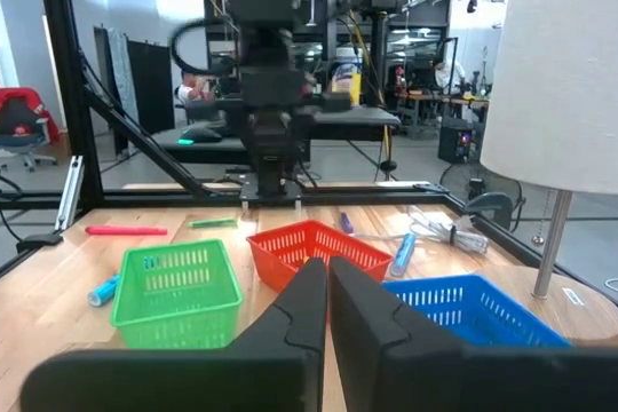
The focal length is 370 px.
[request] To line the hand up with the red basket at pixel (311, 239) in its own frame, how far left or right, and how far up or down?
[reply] right 0.7 inches; down 6.6 inches
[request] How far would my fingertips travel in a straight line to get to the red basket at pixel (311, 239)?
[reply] roughly 16.3 inches
